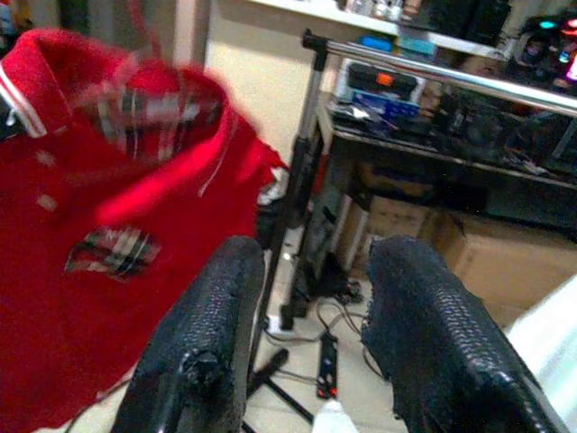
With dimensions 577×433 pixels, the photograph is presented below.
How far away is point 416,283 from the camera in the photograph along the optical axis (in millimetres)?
74

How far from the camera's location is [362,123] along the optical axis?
1079 mm

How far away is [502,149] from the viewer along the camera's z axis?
1.081 metres

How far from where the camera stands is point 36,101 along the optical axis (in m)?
0.246

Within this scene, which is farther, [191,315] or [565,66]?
[565,66]

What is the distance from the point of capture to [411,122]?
45.19 inches

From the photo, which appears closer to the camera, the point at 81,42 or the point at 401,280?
the point at 401,280

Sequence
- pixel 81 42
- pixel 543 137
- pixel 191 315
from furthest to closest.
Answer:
pixel 543 137
pixel 81 42
pixel 191 315

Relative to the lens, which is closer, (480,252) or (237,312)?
(237,312)

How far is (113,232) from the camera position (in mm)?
346

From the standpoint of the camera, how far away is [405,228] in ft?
4.582

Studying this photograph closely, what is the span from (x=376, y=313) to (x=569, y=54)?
1384 mm

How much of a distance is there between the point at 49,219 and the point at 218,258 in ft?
0.930

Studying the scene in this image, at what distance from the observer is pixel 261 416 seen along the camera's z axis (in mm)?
927

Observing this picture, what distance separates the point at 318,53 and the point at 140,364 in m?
0.640

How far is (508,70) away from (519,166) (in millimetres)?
429

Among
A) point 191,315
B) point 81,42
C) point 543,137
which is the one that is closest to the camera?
point 191,315

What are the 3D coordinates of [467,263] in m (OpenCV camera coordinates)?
(0.568, 0.160, 1.139)

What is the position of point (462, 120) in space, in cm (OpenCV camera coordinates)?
(56.0, -29.6, 115.2)

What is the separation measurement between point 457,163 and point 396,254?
1.009 m

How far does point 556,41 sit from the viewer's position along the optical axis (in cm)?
110.5

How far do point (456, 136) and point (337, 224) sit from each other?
1.568 ft

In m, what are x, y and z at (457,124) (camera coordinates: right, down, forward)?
(0.548, -0.287, 1.162)
